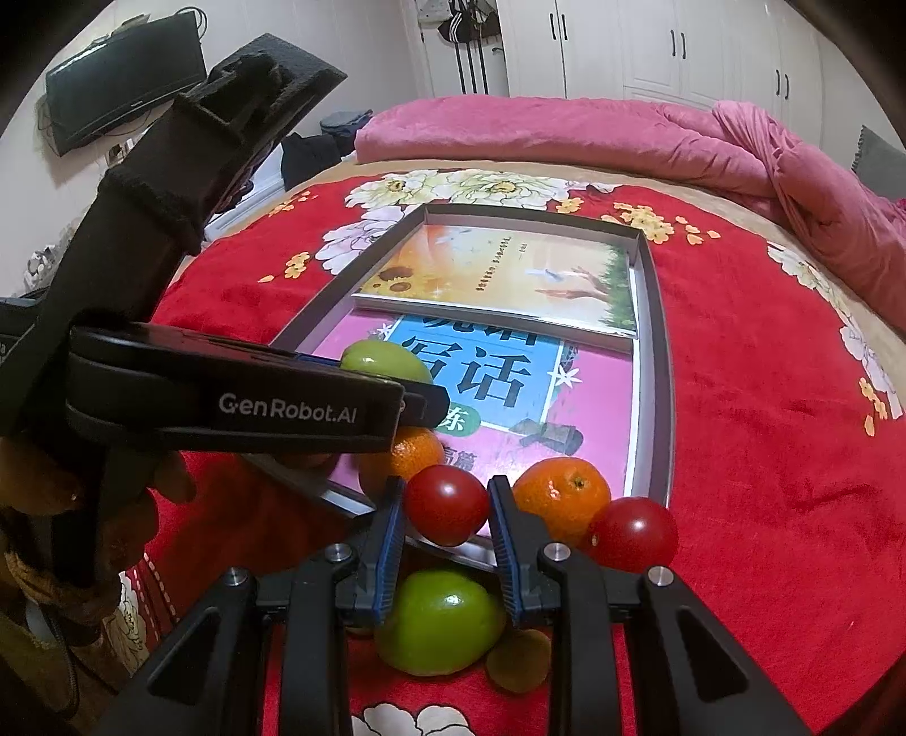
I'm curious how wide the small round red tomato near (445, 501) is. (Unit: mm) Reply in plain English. Probably around 25 millimeters.
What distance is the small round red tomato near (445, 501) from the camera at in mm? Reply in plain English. About 102 millimeters.
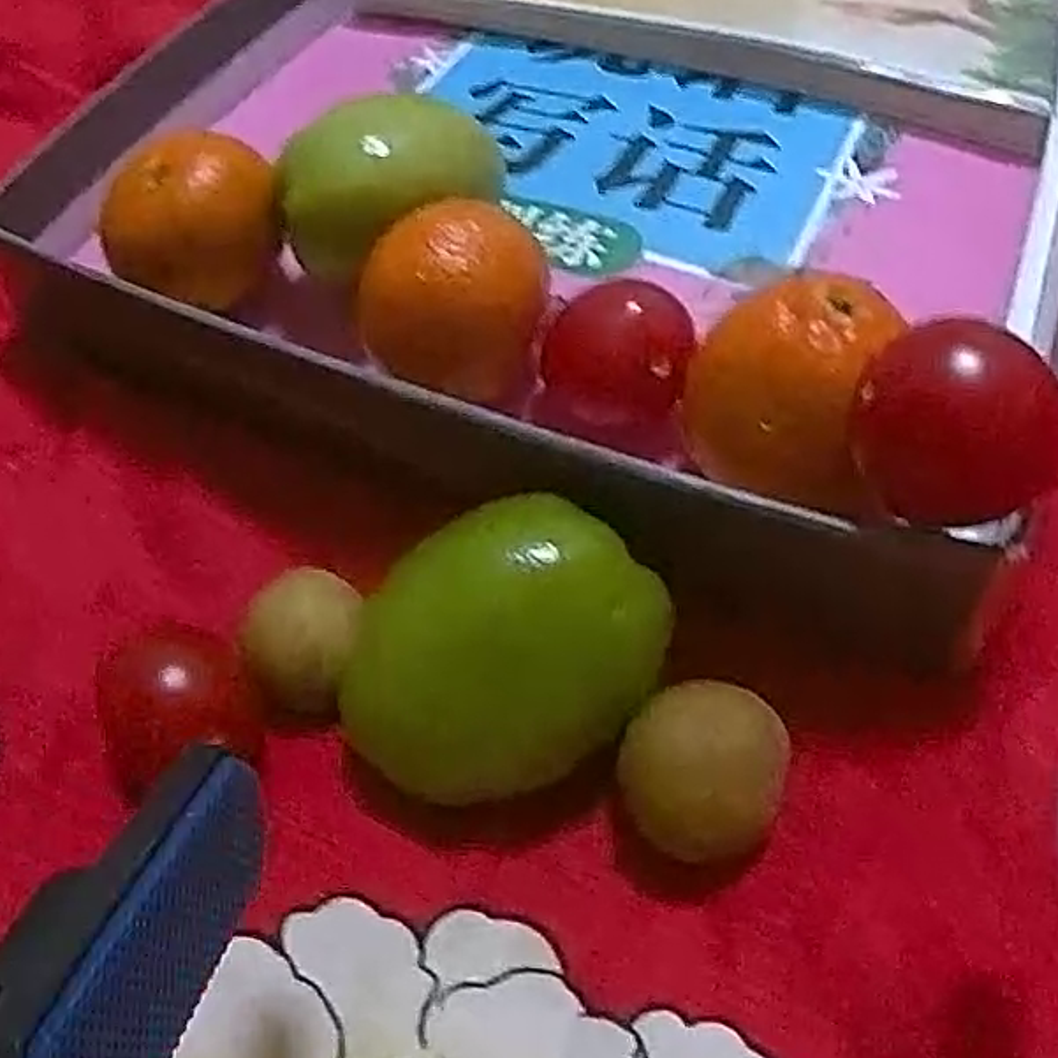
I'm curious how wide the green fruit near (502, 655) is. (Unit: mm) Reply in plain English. Probably around 41 millimeters.
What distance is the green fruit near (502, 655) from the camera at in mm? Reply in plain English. About 150 millimeters.
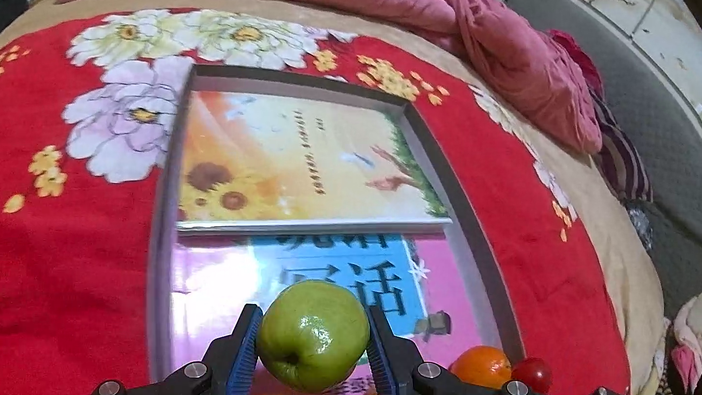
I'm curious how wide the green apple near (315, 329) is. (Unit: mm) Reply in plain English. Probably around 34 millimeters.
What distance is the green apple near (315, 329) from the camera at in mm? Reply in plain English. About 88 millimeters.
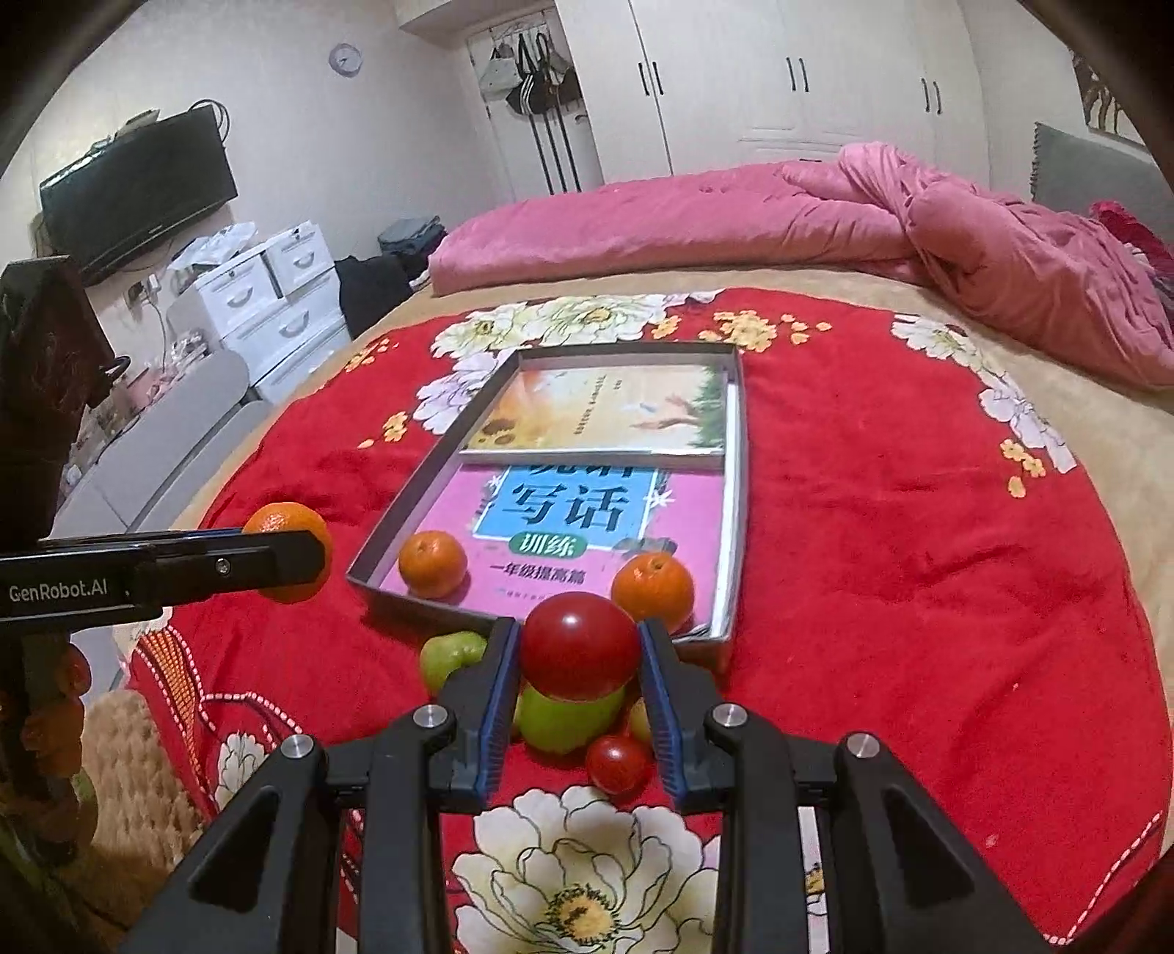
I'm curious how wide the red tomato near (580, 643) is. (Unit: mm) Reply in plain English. Probably around 30 millimeters.
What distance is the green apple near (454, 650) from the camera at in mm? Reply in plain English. About 204 millimeters.
